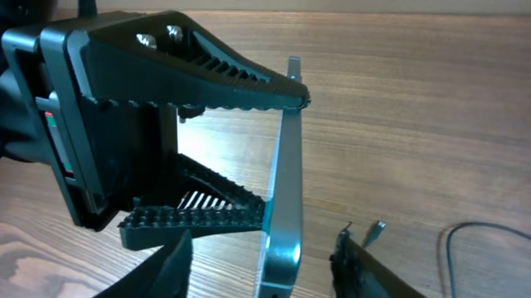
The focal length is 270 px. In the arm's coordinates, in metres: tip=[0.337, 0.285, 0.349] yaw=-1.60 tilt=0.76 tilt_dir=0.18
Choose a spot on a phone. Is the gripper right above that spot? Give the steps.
Phone: at (284, 206)
Going straight down, the gripper lands at: (306, 237)
Error right in the image ≈ 0.012 m, after correcting for the viewing angle (in raw pixels, the point is left of the landing spot)
Error up in the image ≈ 0.011 m
Image right, in the arm's axes = (cos(yaw), sin(yaw)) = (cos(-1.60), sin(-1.60)) = (-0.029, -1.000)
Image up, in the arm's axes = (-sin(yaw), cos(yaw)) = (1.000, -0.029)
Move = error right × image right + error up × image up = 0.012 × (-0.029, -1.000) + 0.011 × (1.000, -0.029) = (0.011, -0.012) m
Target = tip + move = (0.337, 0.285) + (0.011, -0.012) = (0.348, 0.273) m
Distance to move = √(0.011² + (-0.012)²) = 0.016 m
Lined up (within 0.02 m)? 0.016 < 0.02, so yes
